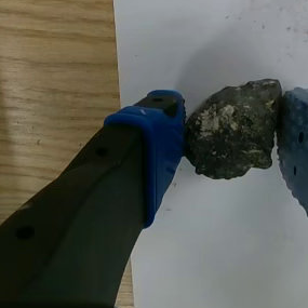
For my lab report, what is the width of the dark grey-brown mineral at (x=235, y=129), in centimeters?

Somewhere near 2.7 centimeters.

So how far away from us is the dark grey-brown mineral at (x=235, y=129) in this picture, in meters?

It's roughly 0.124 meters from the lens.

